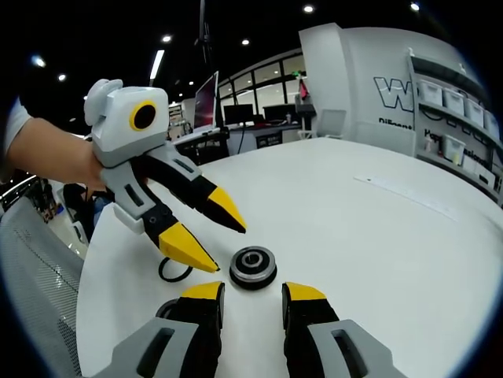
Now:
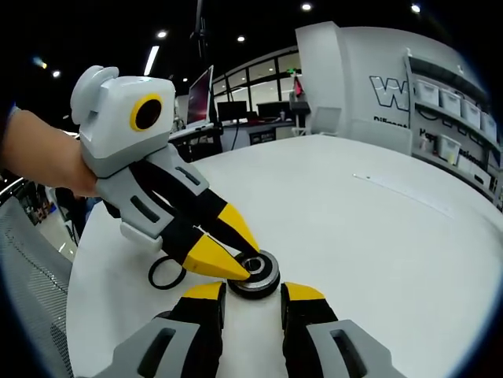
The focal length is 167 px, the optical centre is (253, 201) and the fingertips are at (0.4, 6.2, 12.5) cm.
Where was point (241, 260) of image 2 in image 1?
[242, 254]
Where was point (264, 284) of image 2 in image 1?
[261, 276]
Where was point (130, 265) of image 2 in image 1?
[137, 262]
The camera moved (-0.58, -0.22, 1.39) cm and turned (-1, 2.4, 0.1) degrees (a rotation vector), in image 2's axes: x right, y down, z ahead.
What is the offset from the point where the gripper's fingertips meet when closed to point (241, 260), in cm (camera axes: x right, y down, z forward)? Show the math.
Same point in image 1: (242, 254)
Lens distortion: small
Without the rotation = (242, 254) rotated by (1, -2.4, -0.1) degrees = (235, 251)
Disparity in y = 251 - 260 = -9 px, too small to triangulate
Estimated depth ~ 13.4 cm
Right of the camera ~ -1.0 cm
Down from the camera ~ 5.0 cm
Offset = (right, down, depth) - fingertips = (-1.0, 5.0, 13.4) - (0.4, 6.2, 12.5) = (-1.4, -1.2, 0.9) cm
Would the fingertips close on that exact spot? maybe
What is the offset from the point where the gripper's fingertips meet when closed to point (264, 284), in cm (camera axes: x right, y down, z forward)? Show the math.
Same point in image 1: (261, 276)
Lens distortion: too large to triangulate
Estimated depth ~ 11.3 cm
Right of the camera ~ 0.8 cm
Down from the camera ~ 6.2 cm
Offset = (right, down, depth) - fingertips = (0.8, 6.2, 11.3) - (0.4, 6.2, 12.5) = (0.4, 0.0, -1.2) cm
Would the fingertips close on that exact spot? yes
